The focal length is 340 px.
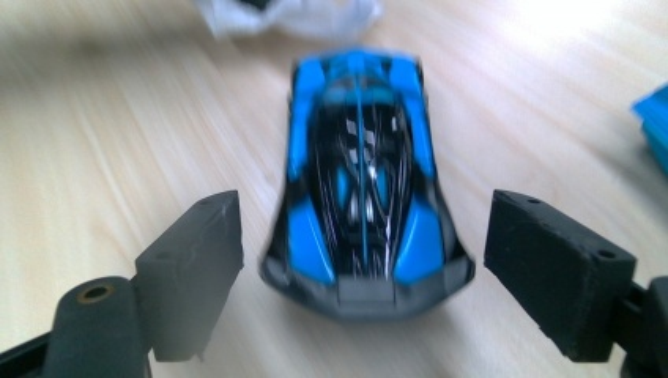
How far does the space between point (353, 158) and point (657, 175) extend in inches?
5.68

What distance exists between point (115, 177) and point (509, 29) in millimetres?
255

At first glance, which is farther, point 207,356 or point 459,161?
point 459,161

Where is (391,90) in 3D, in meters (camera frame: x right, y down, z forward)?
(0.028, -0.047, 0.163)

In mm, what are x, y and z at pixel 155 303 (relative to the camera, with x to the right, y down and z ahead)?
(-33, 21, 63)

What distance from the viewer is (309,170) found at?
5.36 inches

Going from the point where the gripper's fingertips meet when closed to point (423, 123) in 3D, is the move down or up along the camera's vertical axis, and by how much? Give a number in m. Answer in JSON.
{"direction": "up", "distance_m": 0.036}

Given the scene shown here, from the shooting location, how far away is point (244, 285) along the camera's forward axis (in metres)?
0.140

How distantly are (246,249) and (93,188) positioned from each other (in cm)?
9.1

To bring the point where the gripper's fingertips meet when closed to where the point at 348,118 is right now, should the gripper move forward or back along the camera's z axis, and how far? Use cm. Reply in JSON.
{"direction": "forward", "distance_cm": 3.5}

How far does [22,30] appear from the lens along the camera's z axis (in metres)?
0.259

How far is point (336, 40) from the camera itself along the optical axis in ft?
0.750

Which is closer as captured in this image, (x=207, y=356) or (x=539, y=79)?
(x=207, y=356)

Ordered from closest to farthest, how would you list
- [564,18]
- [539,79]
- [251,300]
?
[251,300] < [539,79] < [564,18]

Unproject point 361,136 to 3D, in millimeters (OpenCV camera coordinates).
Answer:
(12, -21, 140)

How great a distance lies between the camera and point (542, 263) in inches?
2.71

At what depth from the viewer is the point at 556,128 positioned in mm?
177

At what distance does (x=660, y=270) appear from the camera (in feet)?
0.441

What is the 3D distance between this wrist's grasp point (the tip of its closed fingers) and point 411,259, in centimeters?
2.4

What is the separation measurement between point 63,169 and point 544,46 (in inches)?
11.37

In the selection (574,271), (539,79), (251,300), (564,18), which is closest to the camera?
(574,271)

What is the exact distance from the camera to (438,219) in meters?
0.121

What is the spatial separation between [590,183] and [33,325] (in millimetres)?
247

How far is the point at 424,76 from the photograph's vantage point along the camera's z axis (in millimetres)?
204

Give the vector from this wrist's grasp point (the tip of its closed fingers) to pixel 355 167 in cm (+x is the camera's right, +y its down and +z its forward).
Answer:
(0.0, -1.5, 2.0)

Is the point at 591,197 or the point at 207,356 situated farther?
the point at 591,197

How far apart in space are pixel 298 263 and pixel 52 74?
232 mm
